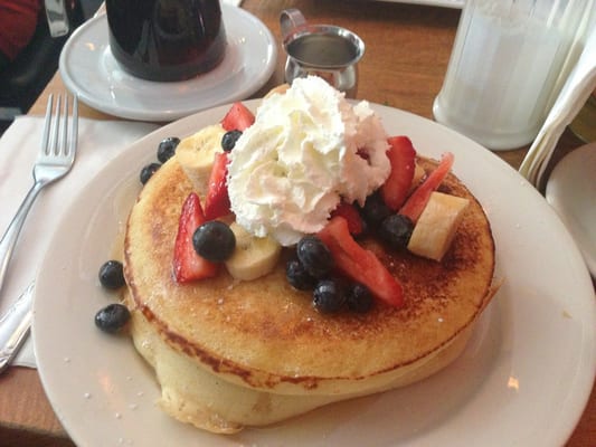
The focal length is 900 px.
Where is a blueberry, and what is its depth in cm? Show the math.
Location: (214, 240)
Opposite edges: (195, 231), (233, 250)
Size in pixels = sqrt((233 - 195)^2 + (250 - 231)^2) = 42 px
Actual size ≈ 1.9 cm
Depth = focal length * actual size / size in pixels = 900 * 1.9 / 42 = 40.7 cm
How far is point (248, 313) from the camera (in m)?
0.39
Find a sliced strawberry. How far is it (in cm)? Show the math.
Location: (360, 263)
Opposite edges: (325, 226), (400, 305)
Size in pixels = sqrt((400 - 325)^2 + (305 - 226)^2) = 109 px
Actual size ≈ 4.8 cm
Depth = focal length * actual size / size in pixels = 900 * 4.8 / 109 = 39.6 cm
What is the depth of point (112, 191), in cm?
46.7
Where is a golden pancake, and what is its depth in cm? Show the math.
Location: (282, 329)
Opposite edges: (131, 325), (476, 315)
Size in pixels = sqrt((476 - 131)^2 + (325 - 315)^2) = 345 px
Actual size ≈ 15.0 cm
Depth = focal length * actual size / size in pixels = 900 * 15.0 / 345 = 39.1 cm
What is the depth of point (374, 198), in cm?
42.2
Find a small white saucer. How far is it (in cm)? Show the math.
Location: (167, 97)
Opposite edges: (64, 82), (274, 64)
Size in pixels = sqrt((274 - 64)^2 + (82 - 64)^2) = 211 px
Actual size ≈ 13.6 cm
Depth = focal length * actual size / size in pixels = 900 * 13.6 / 211 = 58.0 cm
